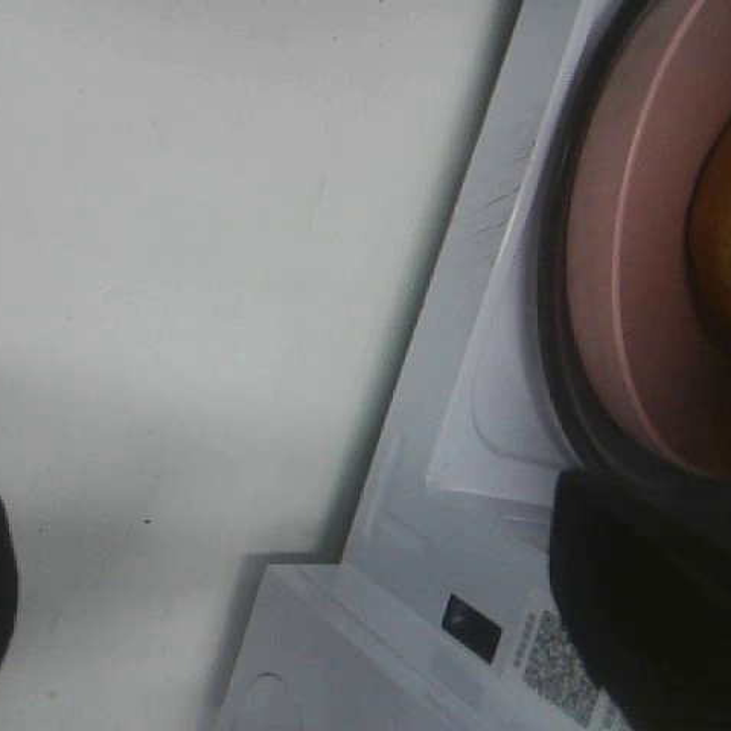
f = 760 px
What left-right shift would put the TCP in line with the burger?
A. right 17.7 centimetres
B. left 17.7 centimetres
A. right 17.7 centimetres
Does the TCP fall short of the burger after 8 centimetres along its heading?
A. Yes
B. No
A. Yes
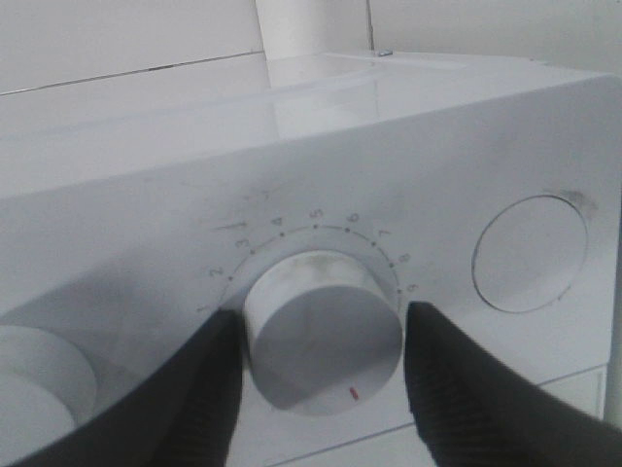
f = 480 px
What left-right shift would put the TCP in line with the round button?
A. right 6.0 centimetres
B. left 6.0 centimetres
A. right 6.0 centimetres
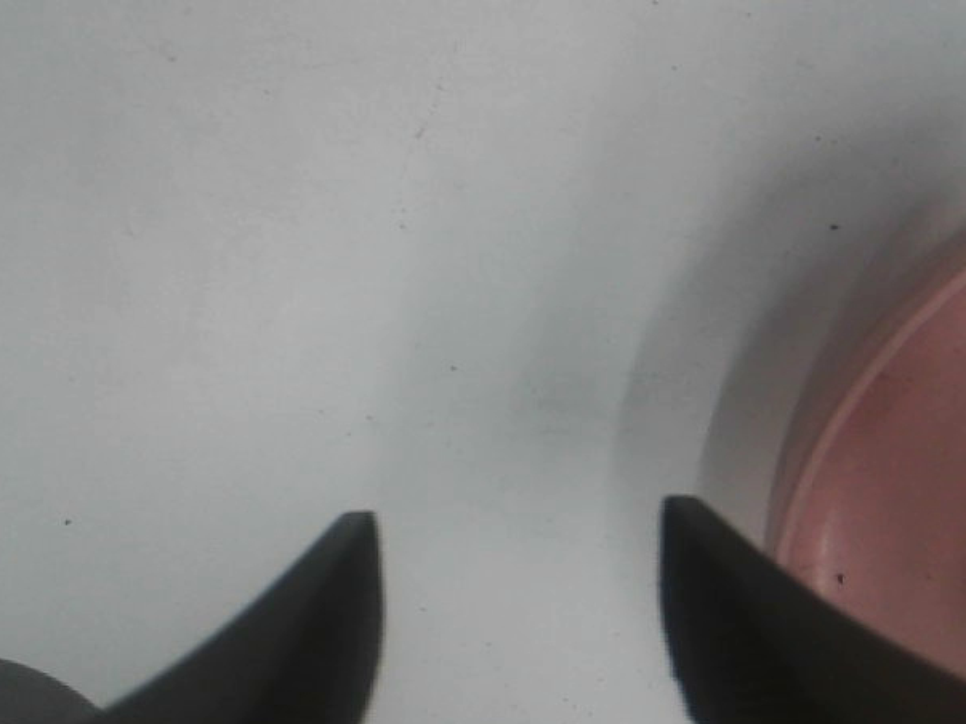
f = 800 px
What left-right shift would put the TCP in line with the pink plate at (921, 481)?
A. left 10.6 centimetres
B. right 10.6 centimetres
B. right 10.6 centimetres
